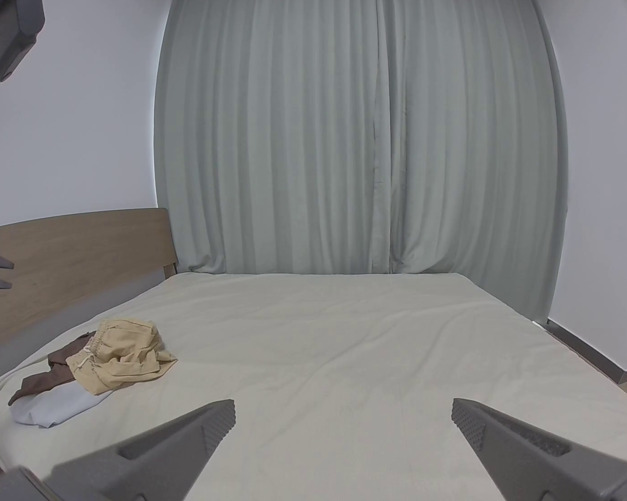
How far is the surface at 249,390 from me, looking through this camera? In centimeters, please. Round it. 47
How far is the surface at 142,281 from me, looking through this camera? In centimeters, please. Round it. 130
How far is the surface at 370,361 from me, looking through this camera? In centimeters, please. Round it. 55
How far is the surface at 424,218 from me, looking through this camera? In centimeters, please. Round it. 132
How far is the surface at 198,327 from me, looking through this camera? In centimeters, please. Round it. 79
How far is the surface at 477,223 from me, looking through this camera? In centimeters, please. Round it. 124
